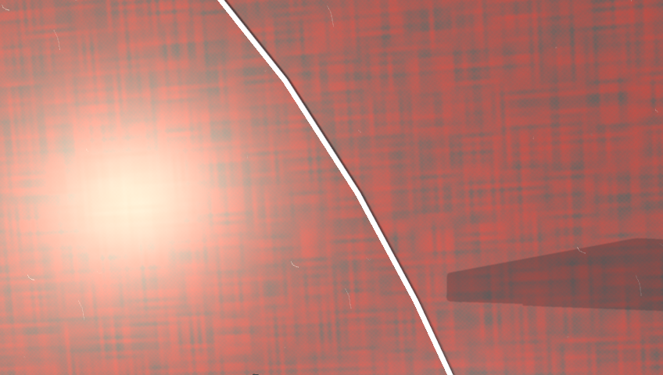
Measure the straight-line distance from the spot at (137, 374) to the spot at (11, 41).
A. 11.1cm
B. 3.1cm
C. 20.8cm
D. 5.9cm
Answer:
C
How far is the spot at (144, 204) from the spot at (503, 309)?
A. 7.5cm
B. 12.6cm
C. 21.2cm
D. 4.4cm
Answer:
C
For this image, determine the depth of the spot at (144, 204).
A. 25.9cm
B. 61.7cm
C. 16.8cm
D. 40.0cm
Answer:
A
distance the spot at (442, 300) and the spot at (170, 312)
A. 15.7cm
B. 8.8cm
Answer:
A
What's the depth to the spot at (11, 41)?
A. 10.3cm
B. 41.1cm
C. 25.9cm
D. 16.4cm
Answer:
C
